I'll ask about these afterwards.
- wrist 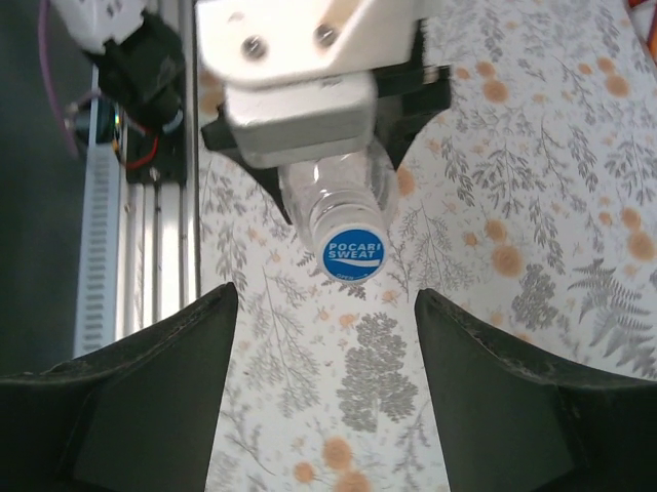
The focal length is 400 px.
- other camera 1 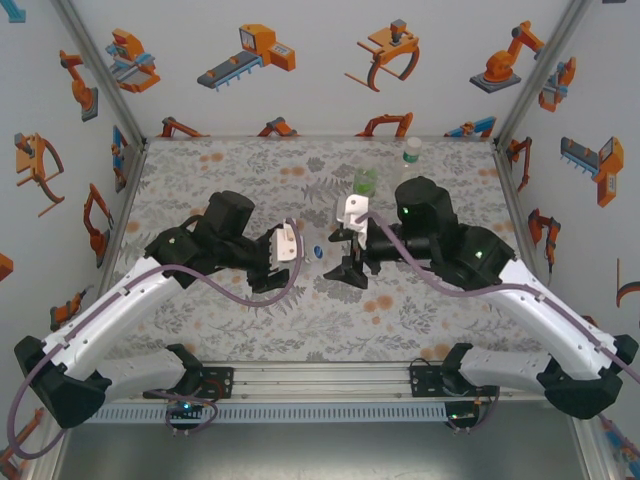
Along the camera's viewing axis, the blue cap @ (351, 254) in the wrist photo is 0.158 m out.
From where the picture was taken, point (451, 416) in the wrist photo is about 0.107 m away.
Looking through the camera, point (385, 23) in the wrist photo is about 0.096 m away.
